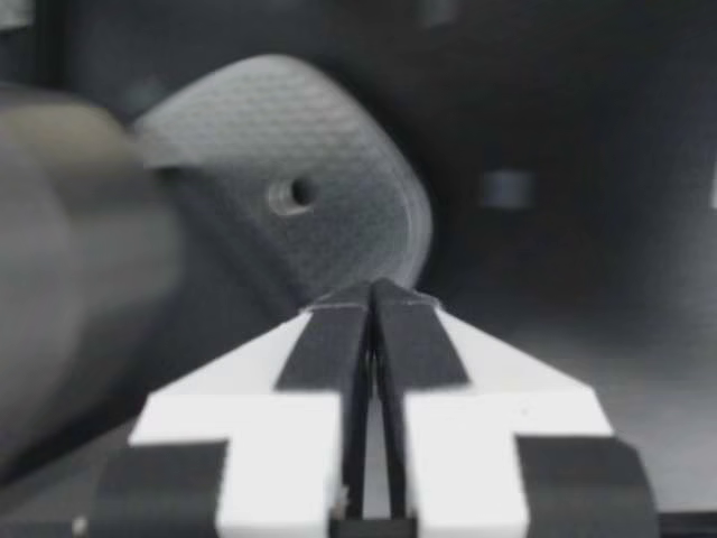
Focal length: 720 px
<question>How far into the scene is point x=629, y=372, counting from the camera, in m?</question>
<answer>0.176 m.</answer>
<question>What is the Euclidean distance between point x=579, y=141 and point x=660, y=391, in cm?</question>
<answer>6.4 cm.</answer>
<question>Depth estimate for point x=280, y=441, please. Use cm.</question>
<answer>6.1 cm.</answer>
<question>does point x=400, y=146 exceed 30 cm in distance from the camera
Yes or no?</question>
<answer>No.</answer>
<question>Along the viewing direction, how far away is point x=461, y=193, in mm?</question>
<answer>182 mm.</answer>
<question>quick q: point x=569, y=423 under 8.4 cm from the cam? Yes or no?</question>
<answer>Yes.</answer>
